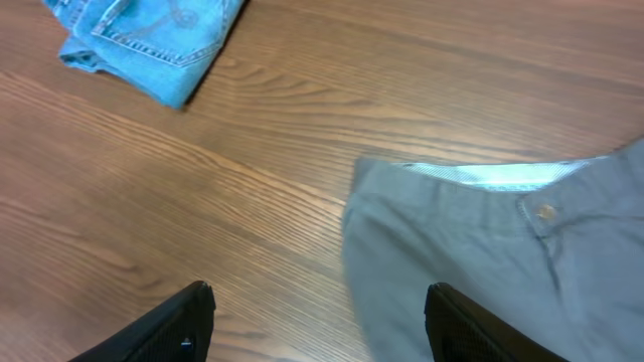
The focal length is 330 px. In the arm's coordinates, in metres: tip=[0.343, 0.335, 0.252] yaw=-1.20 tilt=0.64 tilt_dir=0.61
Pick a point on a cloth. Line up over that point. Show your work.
Cloth: at (151, 40)
Spot straight below the gripper: (361, 259)
Offset right in the picture ~ -0.249 m
Offset up in the picture ~ 0.258 m
Picture right, in the arm's axes = (cos(yaw), sin(yaw)) = (cos(-1.20), sin(-1.20)) = (0.362, -0.932)
Picture up, in the arm's axes = (-sin(yaw), cos(yaw)) = (0.932, 0.362)
Move = offset right * picture right + offset up * picture up = -0.249 * (0.362, -0.932) + 0.258 * (0.932, 0.362) = (0.150, 0.325) m
Goal = tip + move = (0.343, 0.335) + (0.150, 0.325) = (0.493, 0.660) m
Length of the move = sqrt(0.150**2 + 0.325**2) = 0.358 m
Lined up before the move (within 0.02 m)? 0.358 >= 0.02, so no
